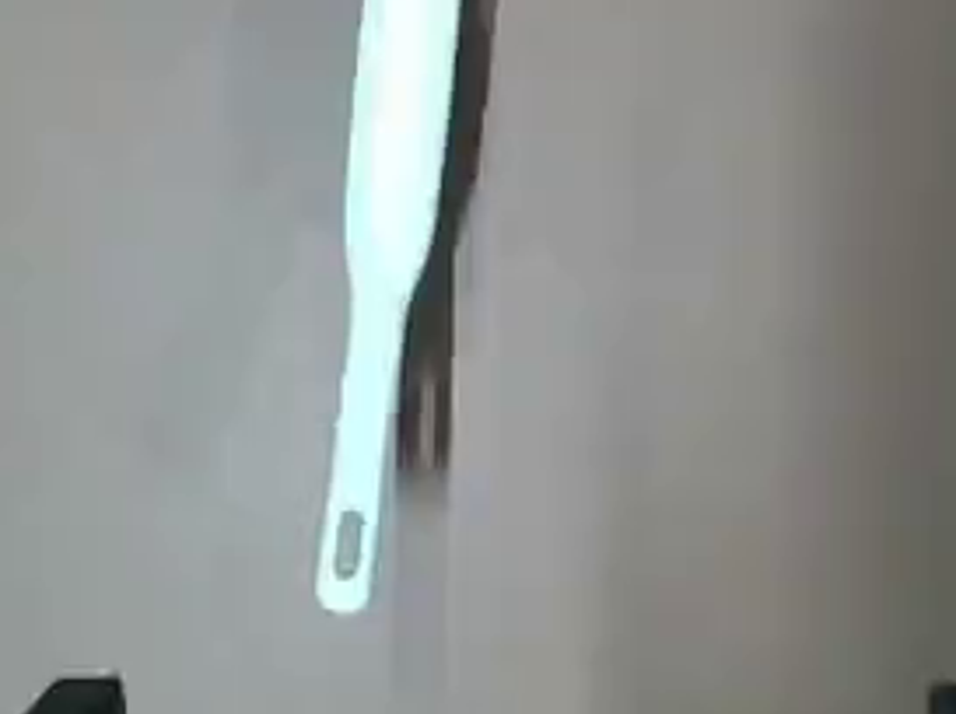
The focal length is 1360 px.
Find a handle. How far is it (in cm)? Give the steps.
Location: (348, 558)
Opposite edges: (342, 614), (380, 309)
Span in the image = sqrt((380 - 342)**2 + (614 - 309)**2) = 307 px
Physical span ~ 12.6 cm
Depth = focal length * physical span / span in the image = 1360 * 12.6 / 307 = 55.8 cm
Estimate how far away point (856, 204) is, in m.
0.609
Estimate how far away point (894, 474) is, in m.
0.628
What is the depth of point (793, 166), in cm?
60.6
